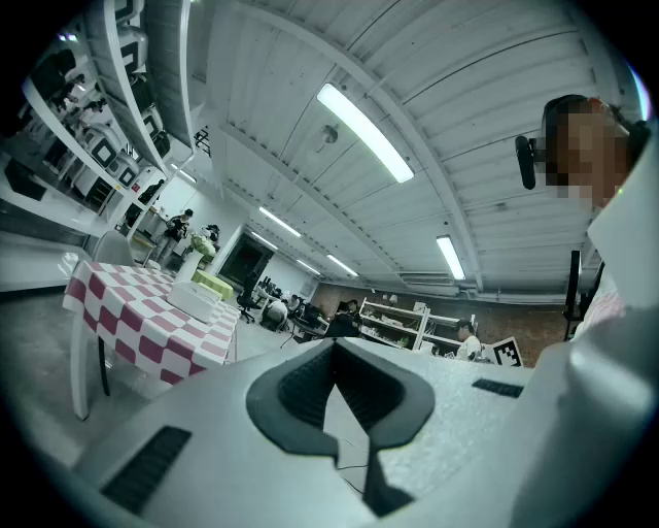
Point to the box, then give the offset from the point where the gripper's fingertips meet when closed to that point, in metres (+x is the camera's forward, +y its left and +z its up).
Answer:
[193, 299], offset (0.419, 0.602, -0.111)

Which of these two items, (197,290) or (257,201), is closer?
(197,290)

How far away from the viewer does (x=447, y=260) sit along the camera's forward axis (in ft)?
7.394

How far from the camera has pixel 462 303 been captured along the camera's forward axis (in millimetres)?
3104

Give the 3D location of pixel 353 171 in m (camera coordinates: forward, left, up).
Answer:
(2.128, -0.327, 1.338)

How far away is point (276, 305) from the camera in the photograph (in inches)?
155.73

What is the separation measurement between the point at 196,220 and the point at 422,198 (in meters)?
5.704

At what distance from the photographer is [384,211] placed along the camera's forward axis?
2595mm

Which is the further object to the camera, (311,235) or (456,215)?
(311,235)

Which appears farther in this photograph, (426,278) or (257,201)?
(257,201)

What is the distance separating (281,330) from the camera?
4286 mm

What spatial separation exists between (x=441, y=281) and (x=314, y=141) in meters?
3.817

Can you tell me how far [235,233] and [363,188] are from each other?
4.105 m

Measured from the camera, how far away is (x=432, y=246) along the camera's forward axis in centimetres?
275.2

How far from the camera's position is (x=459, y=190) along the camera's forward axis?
5.078 feet

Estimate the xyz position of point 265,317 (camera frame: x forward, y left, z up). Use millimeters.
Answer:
(3925, 1812, -1520)

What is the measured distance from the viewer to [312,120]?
159.5 cm

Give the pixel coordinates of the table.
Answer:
(129,326)

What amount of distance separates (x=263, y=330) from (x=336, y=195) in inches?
135.31
